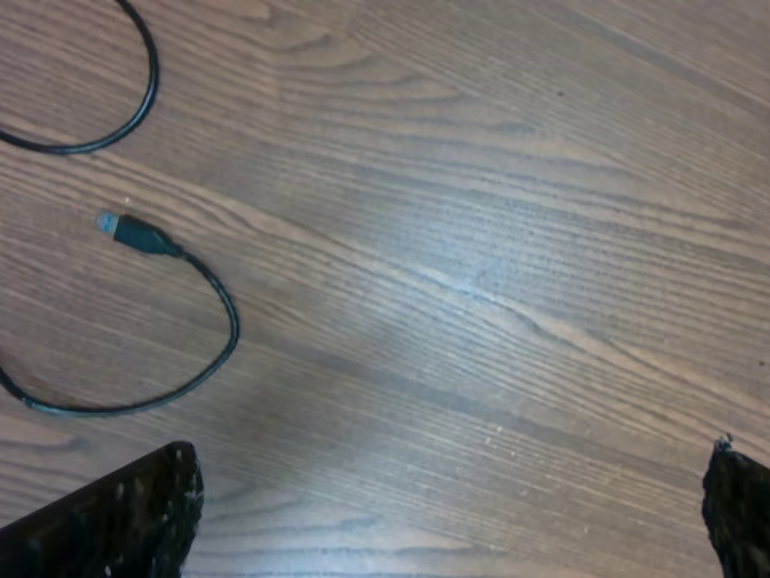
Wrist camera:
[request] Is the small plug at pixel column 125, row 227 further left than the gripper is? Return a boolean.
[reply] true
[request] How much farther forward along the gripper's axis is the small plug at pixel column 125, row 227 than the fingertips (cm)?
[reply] ~21 centimetres
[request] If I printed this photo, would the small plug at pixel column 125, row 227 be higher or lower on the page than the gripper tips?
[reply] higher
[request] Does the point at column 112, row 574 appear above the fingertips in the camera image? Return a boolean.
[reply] false
